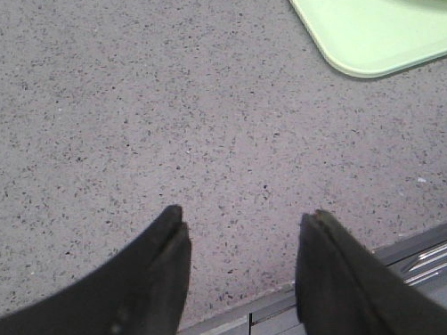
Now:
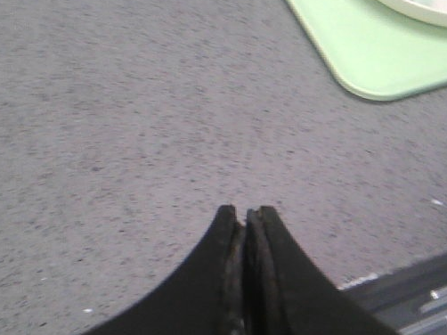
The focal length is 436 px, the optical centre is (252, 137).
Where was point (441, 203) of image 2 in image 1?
[425, 181]
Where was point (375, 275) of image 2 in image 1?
hidden
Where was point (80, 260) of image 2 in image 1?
[67, 253]
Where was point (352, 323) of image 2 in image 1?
on the gripper
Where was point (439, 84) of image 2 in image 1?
[428, 58]
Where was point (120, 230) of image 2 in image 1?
[106, 221]
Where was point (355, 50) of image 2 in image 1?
[343, 24]
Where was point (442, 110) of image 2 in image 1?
[430, 85]
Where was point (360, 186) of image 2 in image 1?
[346, 168]
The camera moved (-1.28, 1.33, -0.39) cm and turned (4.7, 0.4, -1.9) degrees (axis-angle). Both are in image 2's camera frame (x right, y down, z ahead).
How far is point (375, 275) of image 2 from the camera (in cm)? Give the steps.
Same point in image 1: hidden, so can't triangulate
Estimated depth ≈ 26.0 cm
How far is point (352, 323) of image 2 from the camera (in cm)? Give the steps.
Same point in image 1: it moves with the camera, so can't triangulate
Estimated depth ≈ 6.7 cm
